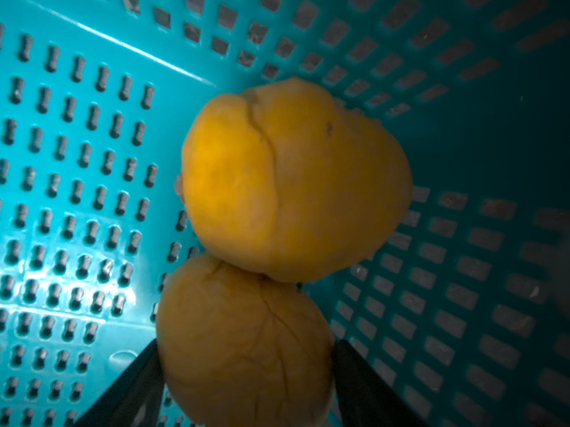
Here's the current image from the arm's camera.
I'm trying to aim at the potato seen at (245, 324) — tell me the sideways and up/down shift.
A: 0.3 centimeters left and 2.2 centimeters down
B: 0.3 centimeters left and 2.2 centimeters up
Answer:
B
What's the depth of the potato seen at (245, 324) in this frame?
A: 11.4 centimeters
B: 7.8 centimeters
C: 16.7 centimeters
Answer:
B
